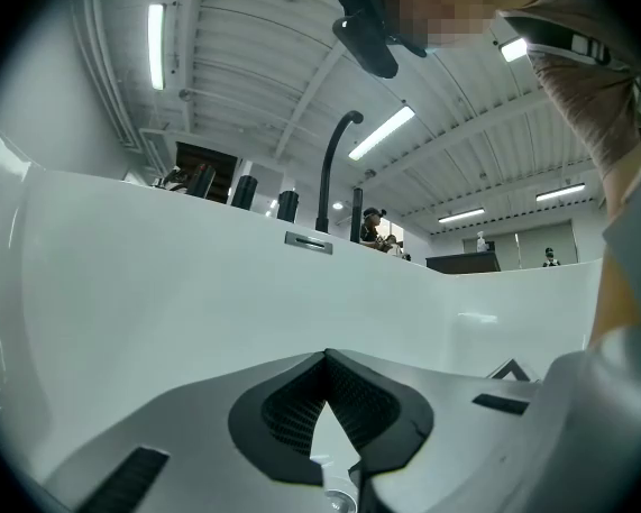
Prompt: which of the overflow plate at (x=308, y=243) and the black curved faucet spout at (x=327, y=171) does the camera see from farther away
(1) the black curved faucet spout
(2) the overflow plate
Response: (1)

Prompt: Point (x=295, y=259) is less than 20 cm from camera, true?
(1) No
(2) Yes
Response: (1)

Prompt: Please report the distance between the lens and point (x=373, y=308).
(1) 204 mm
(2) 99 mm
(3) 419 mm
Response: (3)

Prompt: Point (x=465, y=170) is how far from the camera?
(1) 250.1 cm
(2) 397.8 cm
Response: (1)

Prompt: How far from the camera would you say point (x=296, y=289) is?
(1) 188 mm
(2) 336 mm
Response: (2)

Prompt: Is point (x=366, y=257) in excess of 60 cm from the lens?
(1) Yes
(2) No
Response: (2)

